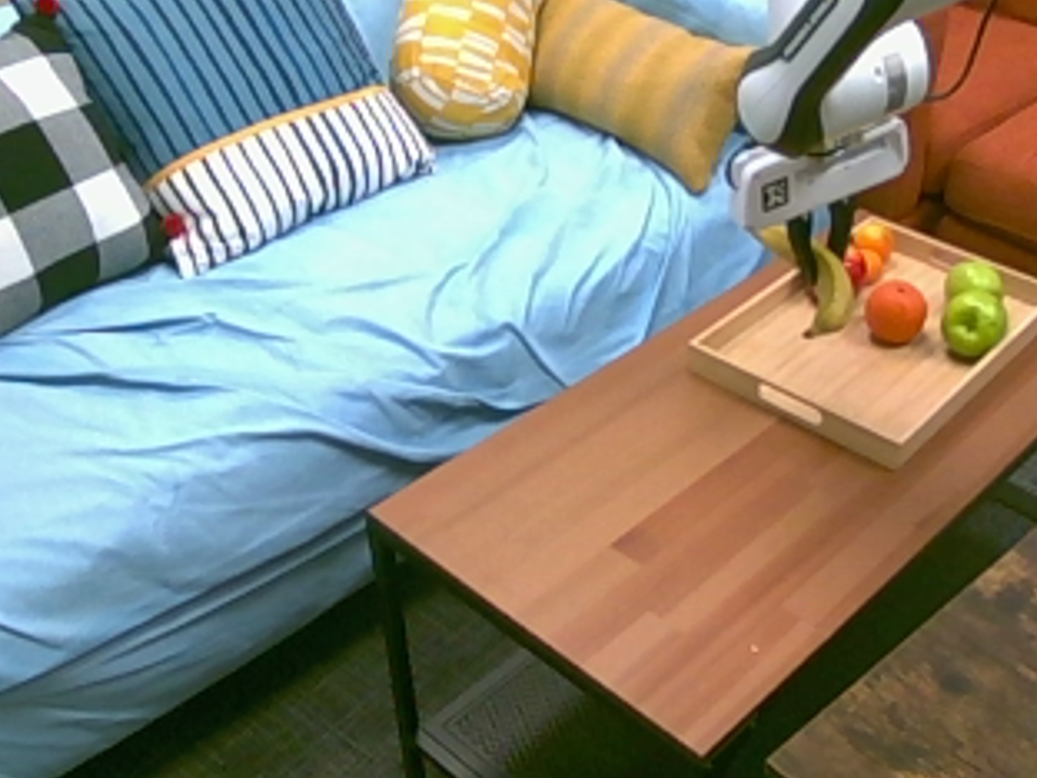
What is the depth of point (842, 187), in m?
1.35
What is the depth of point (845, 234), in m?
1.40
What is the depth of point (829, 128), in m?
1.15
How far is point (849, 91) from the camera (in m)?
1.14
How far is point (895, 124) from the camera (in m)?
1.33
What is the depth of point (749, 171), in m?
1.29
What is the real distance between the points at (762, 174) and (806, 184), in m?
0.06
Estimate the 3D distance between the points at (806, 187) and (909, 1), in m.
0.35
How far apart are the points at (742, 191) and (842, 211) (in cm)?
13.2
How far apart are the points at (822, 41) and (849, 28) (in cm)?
3.4
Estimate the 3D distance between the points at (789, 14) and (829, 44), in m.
0.17
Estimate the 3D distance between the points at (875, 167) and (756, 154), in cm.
14.3
